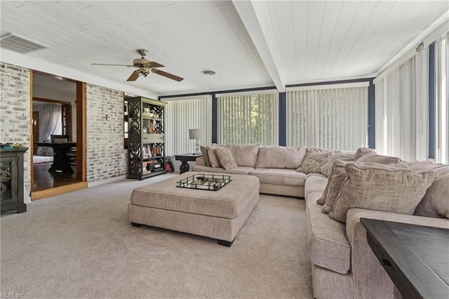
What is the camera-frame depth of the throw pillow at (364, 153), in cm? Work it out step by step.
Opposite edges: (352, 159), (376, 152)
Actual size across the line of sight ~ 38.1 cm
Size in the image = sqrt((376 - 352)**2 + (159 - 152)**2) = 25 px
Focal length ~ 210 px
Depth = focal length * actual size / size in the image = 210 * 38.1 / 25 = 320.0 cm
